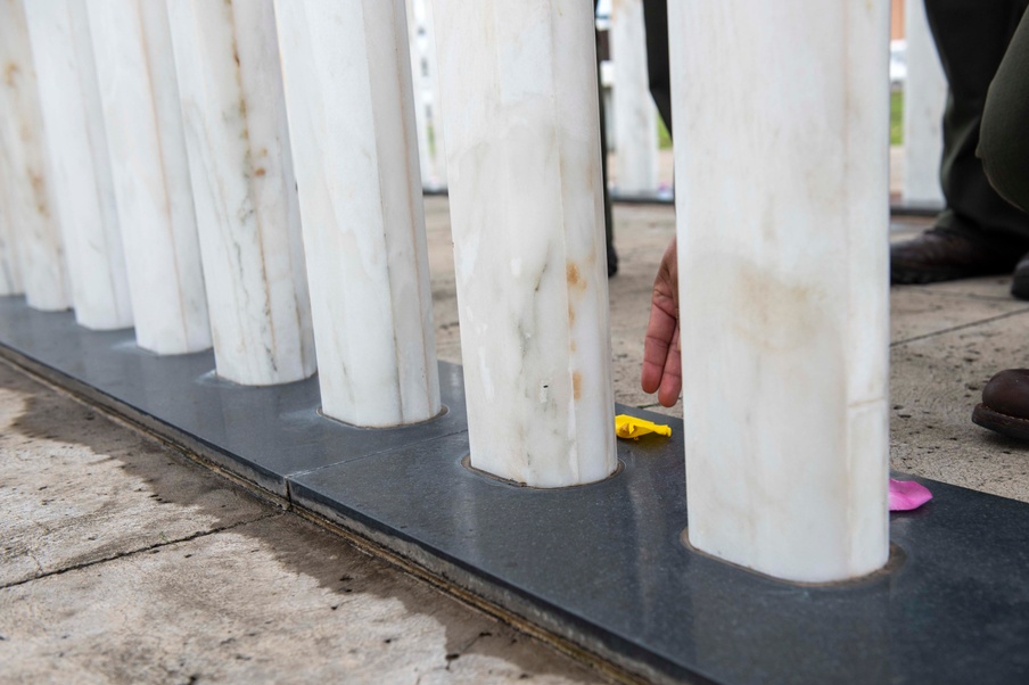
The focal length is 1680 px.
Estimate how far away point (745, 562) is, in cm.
166.8
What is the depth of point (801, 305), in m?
1.578
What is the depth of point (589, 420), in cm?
187.1
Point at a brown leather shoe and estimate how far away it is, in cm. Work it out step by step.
Location: (943, 258)
Edges: (889, 260), (1013, 261)
Size in the image = √((1013 - 889)² + (261 - 260)²) = 124 px
Real size ≈ 23.4 cm
Distance = focal length · real size / size in the image = 1680 · 23.4 / 124 = 317.0 cm
